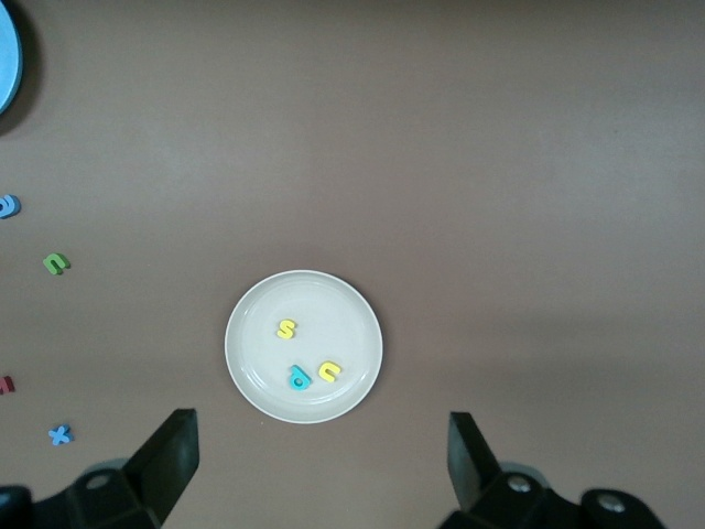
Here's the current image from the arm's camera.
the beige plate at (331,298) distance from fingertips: 38 centimeters
